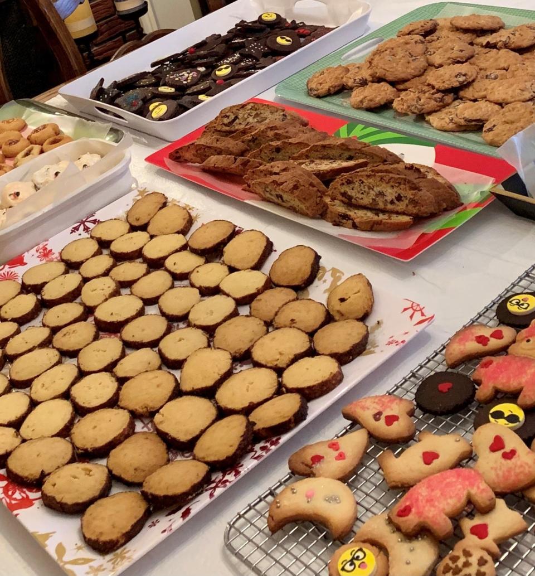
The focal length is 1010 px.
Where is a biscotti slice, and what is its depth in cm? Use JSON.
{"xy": [364, 217], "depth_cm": 109.5}
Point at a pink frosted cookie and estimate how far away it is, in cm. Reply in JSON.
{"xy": [441, 502], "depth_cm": 74.4}
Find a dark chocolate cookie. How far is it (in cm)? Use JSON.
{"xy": [444, 393], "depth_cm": 83.7}
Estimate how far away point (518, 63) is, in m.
1.328
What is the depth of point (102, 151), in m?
1.359
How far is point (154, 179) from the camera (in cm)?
136.2
